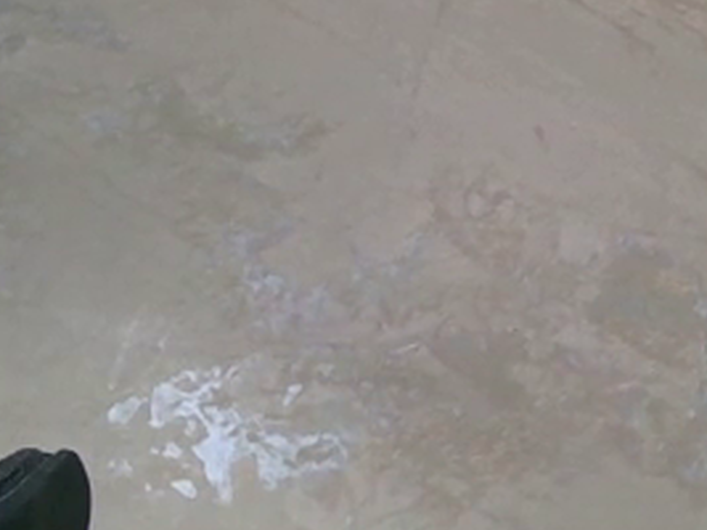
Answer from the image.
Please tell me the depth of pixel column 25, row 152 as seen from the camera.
approximately 41.4 cm
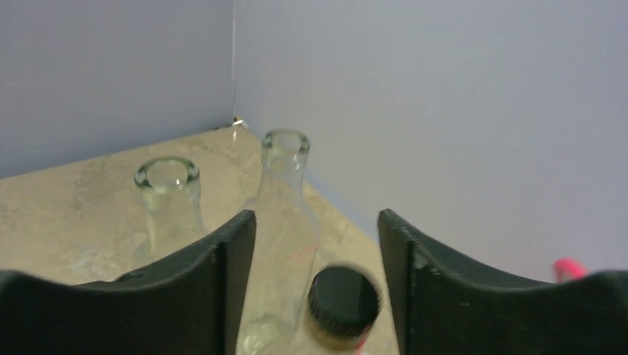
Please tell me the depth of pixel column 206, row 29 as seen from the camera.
approximately 60.6 cm
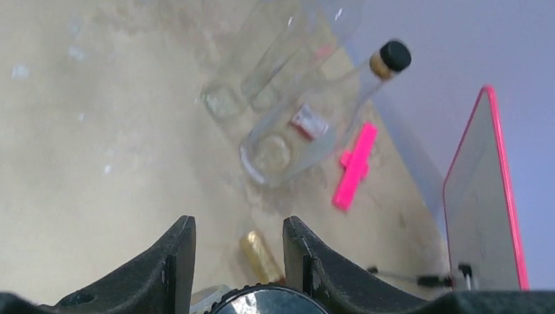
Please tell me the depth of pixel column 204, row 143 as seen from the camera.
approximately 52.1 cm
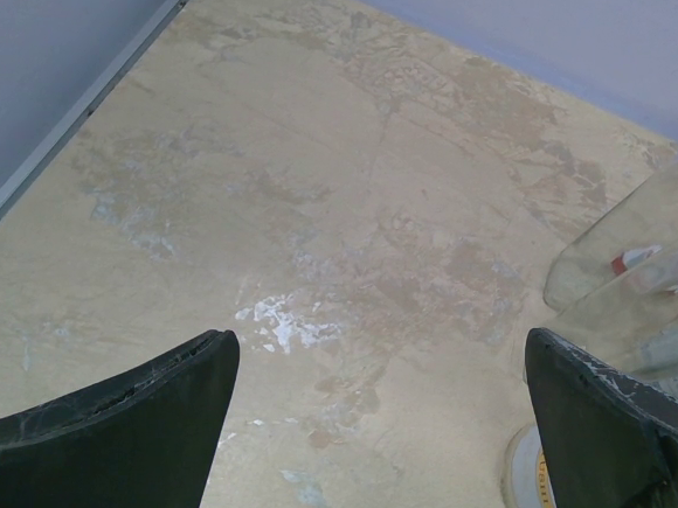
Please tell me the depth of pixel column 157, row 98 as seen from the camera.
approximately 45.6 cm
